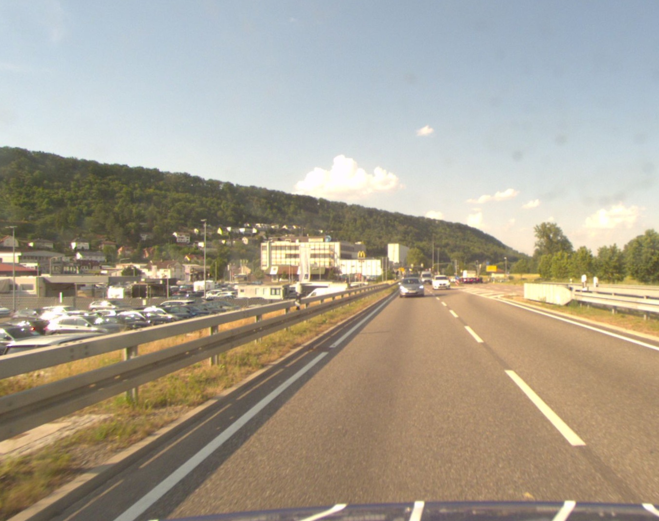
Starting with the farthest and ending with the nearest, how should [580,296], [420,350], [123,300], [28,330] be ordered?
[123,300] > [28,330] > [580,296] > [420,350]

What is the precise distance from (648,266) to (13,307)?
85.3m

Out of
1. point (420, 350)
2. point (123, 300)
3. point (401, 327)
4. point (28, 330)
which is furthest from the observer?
point (123, 300)

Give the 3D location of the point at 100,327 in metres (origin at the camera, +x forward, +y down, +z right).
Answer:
(31.12, 4.20, -13.66)

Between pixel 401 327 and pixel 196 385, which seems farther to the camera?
pixel 401 327

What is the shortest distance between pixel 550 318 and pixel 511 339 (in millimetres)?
5001

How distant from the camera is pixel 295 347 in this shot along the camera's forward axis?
992 centimetres

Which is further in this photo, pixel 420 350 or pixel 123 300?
pixel 123 300

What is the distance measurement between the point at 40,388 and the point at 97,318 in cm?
3055

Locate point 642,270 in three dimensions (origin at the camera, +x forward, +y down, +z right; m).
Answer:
(58.31, 1.35, 46.57)

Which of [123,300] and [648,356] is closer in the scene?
[648,356]

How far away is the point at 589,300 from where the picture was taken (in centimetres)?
1528

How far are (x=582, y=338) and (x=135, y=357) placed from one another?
1044 cm

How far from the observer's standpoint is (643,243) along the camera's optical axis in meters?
59.1

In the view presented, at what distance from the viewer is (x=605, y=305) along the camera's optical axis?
1258cm

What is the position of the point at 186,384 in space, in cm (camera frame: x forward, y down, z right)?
(707, 184, -200)

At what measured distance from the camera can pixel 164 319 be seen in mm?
36695

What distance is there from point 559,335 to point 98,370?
1106cm

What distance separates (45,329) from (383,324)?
2704 centimetres

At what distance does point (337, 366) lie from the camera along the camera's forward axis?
8433 mm

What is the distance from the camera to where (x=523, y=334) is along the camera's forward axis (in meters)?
12.0

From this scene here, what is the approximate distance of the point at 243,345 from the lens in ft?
25.9

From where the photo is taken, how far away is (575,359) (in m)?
8.38
